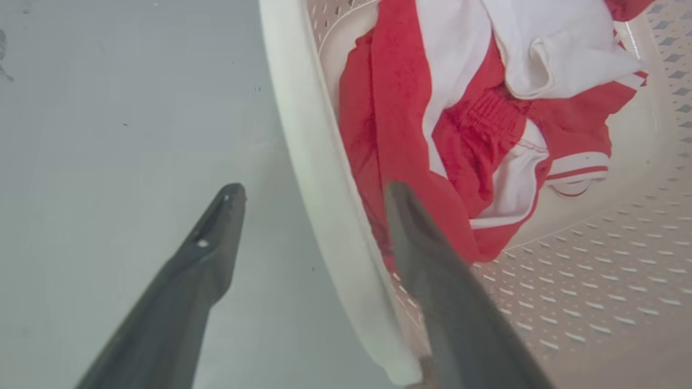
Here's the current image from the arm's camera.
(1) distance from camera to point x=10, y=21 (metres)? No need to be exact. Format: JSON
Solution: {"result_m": 0.23}
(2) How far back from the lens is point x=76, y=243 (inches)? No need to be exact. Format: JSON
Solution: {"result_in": 10}
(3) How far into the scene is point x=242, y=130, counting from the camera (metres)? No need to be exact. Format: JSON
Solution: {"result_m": 0.25}
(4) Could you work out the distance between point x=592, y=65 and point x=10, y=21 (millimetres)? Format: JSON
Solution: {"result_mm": 384}
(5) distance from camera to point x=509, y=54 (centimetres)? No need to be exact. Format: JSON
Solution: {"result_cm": 19}
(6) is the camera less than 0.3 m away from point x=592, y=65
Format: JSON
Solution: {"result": true}
